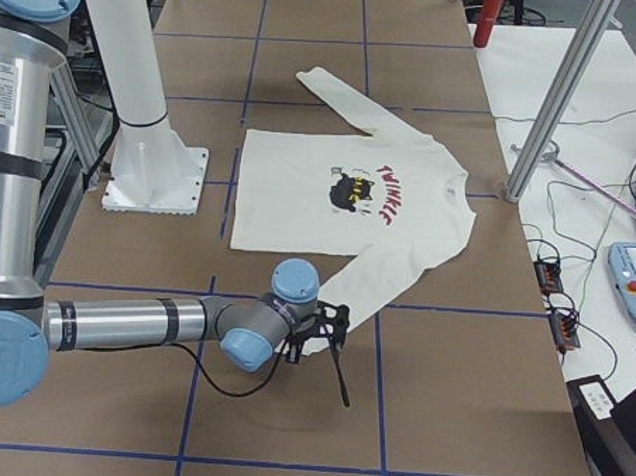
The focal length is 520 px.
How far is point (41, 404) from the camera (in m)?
1.092
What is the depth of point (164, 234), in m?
1.367
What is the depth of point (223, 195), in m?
1.458
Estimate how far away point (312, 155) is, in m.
1.562
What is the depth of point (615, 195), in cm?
161.1
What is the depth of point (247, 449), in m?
1.035
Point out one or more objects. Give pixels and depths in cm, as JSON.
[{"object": "red cylinder bottle", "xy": [492, 6], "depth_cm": 198.5}, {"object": "aluminium frame post", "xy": [601, 9], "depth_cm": 101.8}]
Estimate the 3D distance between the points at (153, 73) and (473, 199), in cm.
90.0
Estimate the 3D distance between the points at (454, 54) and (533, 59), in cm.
41.7
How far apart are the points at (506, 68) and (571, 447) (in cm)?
161.1
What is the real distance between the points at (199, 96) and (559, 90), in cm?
108.0
